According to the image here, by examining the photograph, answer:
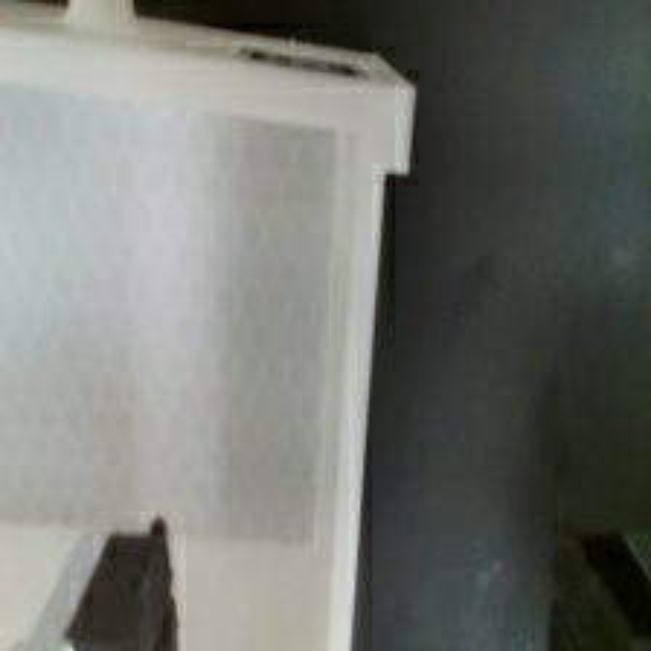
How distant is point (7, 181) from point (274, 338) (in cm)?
7.0

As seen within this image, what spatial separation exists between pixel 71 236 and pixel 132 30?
34 millimetres

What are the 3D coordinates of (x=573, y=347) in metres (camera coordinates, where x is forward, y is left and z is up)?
(0.131, -0.069, -0.004)

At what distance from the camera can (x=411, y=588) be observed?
146 millimetres

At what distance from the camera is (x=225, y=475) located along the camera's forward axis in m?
0.134

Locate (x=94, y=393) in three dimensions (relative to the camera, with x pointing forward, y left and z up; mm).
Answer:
(127, 65, -11)

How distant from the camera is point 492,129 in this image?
4.64 inches

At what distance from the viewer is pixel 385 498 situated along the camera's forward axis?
0.139 m

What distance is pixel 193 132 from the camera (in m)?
0.114

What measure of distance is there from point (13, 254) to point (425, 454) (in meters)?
0.116

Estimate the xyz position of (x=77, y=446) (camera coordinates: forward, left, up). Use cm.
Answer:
(13.0, 7.1, -2.0)

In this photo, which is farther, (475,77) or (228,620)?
(228,620)

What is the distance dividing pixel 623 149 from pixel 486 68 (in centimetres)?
4.0

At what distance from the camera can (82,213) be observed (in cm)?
11.7

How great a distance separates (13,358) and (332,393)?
86mm

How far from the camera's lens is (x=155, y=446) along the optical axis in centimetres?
13.1

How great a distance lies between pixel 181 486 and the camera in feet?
0.439

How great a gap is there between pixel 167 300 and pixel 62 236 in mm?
27

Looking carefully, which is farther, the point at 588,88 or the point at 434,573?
the point at 434,573

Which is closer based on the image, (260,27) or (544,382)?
(260,27)

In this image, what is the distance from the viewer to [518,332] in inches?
5.11
